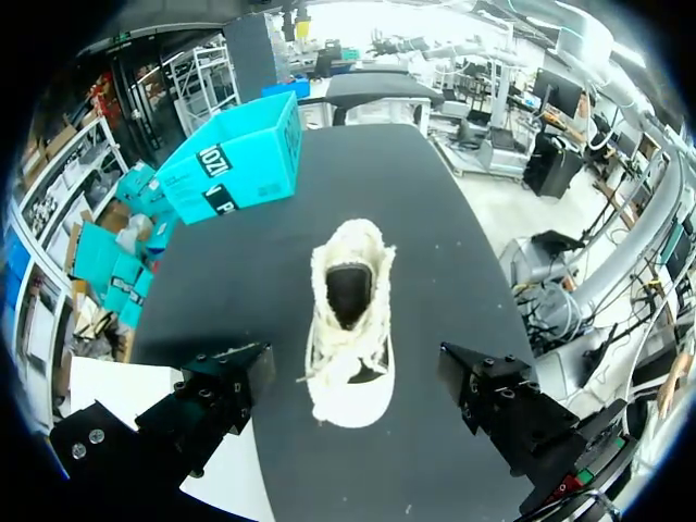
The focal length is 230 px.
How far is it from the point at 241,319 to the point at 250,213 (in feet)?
0.76

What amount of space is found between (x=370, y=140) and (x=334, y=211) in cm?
32.7

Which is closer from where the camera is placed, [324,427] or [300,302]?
[324,427]

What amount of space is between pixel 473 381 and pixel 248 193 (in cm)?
46.8

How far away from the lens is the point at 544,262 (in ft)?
2.68

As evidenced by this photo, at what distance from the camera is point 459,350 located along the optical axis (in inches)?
3.66

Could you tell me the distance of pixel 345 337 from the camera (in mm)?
198

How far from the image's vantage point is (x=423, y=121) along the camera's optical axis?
45.62 inches

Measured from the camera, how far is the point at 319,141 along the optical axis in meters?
0.60

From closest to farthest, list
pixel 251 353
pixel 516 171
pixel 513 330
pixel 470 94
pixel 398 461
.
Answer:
pixel 251 353 → pixel 398 461 → pixel 513 330 → pixel 516 171 → pixel 470 94

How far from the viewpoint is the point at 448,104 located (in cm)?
235.9

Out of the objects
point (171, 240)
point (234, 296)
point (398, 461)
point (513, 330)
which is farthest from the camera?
point (171, 240)

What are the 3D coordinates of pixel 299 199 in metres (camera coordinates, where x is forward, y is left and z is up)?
(0.442, 0.110, 0.136)

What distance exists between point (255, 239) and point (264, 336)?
185mm

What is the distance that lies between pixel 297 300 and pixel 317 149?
45.5 cm

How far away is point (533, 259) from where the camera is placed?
32.70 inches

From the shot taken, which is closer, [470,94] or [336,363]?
[336,363]

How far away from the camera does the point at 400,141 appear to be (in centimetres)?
58.6

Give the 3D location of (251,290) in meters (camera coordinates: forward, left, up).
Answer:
(0.324, 0.155, -0.036)

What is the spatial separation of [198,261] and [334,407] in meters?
0.36

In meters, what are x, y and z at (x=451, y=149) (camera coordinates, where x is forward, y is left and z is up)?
(1.865, -0.943, 1.133)

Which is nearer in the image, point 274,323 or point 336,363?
point 336,363

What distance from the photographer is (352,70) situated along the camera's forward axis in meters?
1.97
